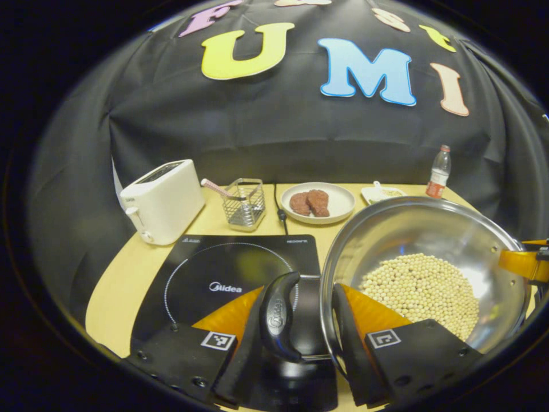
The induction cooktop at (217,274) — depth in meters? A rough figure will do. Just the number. 0.27
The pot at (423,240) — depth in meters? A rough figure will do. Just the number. 0.21
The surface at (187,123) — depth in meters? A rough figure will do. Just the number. 0.57
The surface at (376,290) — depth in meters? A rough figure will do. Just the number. 0.17
